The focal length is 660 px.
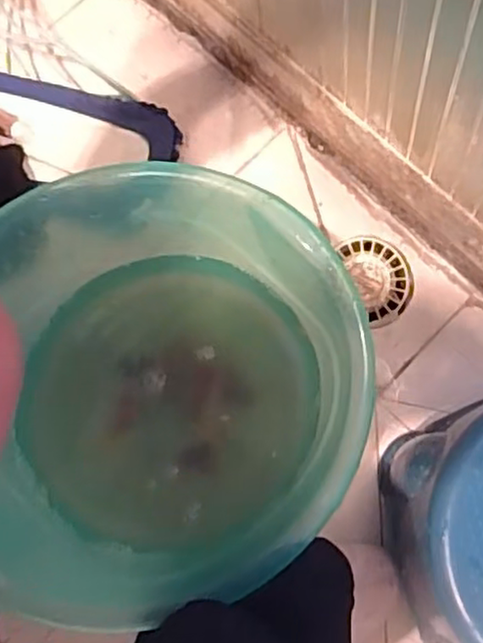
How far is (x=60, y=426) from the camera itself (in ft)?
2.296

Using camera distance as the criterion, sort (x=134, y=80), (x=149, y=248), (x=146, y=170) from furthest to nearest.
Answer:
(x=134, y=80) > (x=149, y=248) > (x=146, y=170)

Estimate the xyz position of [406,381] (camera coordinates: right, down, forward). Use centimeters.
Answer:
(18.5, 6.7, 70.7)

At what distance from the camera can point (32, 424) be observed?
2.293 feet

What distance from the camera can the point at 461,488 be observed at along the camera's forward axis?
0.458 m

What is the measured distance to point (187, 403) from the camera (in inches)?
27.58

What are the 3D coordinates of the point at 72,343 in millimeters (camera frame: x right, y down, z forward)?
(-164, 24, 721)

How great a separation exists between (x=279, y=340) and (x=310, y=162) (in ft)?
0.745

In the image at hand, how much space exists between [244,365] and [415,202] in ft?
0.816

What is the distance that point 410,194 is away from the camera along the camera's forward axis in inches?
26.49

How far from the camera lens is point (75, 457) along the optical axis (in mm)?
687

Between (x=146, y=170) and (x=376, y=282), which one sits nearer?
(x=146, y=170)

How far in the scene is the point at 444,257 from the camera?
71.6cm

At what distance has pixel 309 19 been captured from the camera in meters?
0.663

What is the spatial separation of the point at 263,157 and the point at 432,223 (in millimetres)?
227

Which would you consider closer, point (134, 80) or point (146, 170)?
point (146, 170)

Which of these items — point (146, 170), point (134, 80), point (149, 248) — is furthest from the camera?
point (134, 80)

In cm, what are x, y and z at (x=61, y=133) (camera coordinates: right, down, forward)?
(-19.3, -21.1, 80.4)

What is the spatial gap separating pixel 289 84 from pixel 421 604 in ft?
1.794

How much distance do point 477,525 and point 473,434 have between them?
66 millimetres

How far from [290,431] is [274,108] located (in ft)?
1.278

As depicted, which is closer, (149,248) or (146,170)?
(146,170)

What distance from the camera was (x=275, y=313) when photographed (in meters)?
0.699
